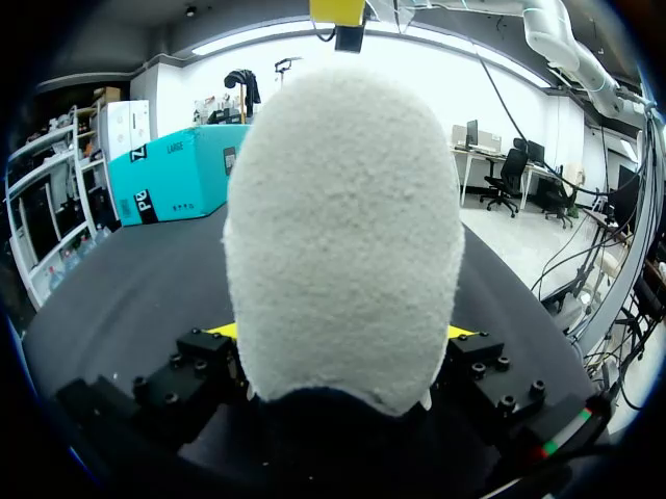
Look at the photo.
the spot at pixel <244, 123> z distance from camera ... 220cm.
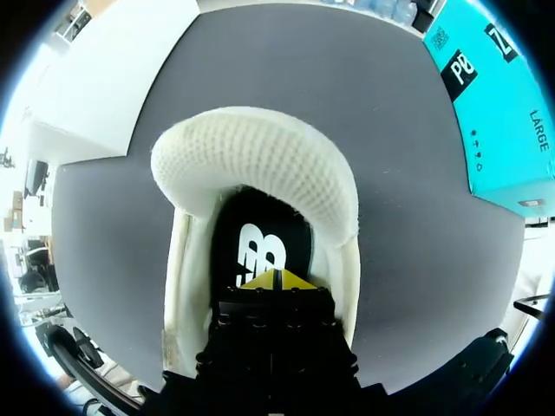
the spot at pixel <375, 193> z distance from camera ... 14cm.
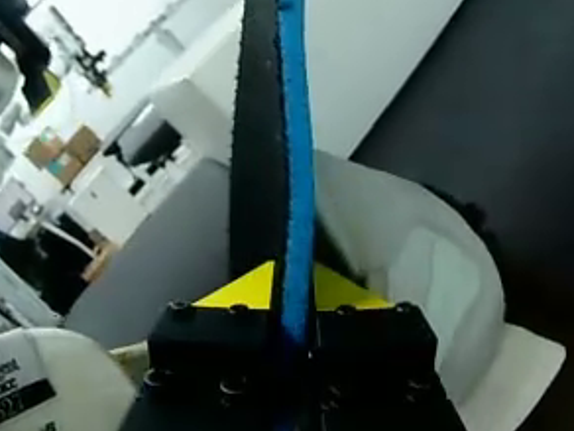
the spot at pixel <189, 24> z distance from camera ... 403cm.
